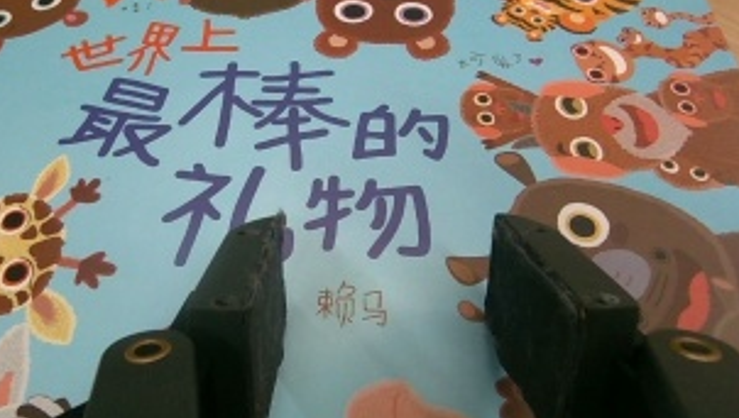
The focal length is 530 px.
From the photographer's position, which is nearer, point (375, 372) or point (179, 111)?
point (375, 372)

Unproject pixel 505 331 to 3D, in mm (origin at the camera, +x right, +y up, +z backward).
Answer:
(24, -22, -97)

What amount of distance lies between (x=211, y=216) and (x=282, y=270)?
0.026 metres

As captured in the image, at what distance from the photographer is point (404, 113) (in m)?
0.142

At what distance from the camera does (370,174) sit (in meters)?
0.130

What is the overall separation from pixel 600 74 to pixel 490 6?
0.132 feet

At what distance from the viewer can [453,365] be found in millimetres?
105

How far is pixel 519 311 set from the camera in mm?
82

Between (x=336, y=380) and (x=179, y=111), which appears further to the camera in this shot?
(x=179, y=111)

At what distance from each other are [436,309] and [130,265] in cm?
6.8

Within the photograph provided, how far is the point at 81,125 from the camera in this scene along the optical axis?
138mm

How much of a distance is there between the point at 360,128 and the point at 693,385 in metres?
0.097

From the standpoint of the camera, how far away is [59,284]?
11.2 cm

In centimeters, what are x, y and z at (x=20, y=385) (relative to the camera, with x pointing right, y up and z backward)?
(-6.9, -3.5, -10.0)

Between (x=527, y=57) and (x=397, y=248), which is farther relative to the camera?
(x=527, y=57)

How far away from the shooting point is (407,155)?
0.134m

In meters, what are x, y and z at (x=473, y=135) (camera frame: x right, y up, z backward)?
(0.026, 0.019, -0.138)

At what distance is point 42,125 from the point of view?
13.8cm

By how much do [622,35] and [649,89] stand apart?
0.073 ft

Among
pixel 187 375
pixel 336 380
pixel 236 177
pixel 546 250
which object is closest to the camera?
pixel 187 375

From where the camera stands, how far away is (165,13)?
0.165 metres

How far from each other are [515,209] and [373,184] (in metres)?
0.034

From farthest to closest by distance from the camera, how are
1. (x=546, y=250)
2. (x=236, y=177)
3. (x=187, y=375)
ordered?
(x=236, y=177) > (x=546, y=250) > (x=187, y=375)
